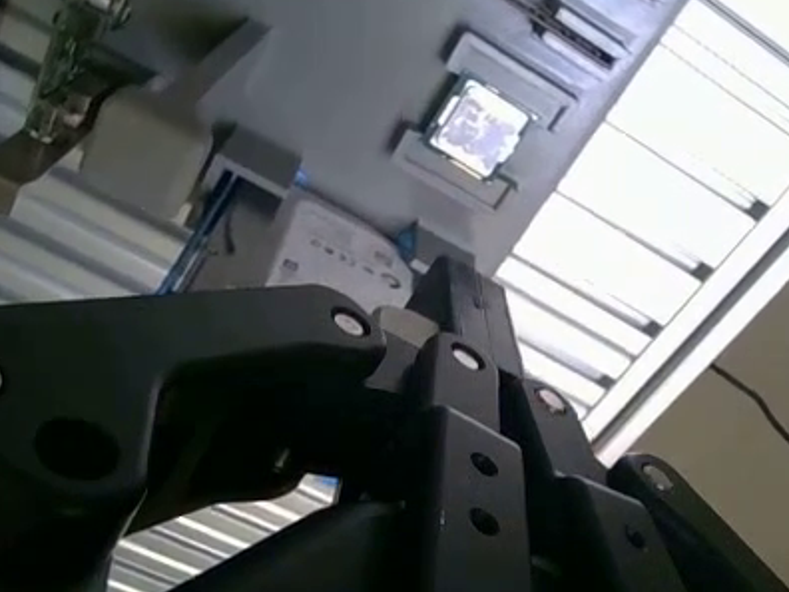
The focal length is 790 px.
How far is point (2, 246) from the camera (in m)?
0.390
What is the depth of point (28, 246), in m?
0.390
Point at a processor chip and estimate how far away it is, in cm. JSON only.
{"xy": [481, 126], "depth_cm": 33.8}
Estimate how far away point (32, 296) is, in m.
0.406
